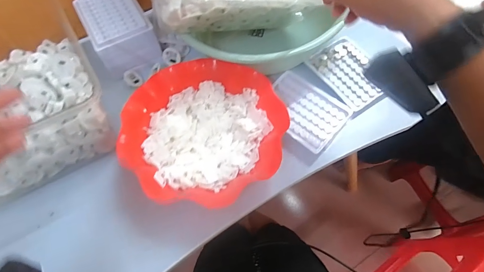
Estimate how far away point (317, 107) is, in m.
0.454
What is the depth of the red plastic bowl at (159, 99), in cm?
41.9
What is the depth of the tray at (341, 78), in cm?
49.1
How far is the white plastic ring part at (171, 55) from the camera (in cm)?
53.1
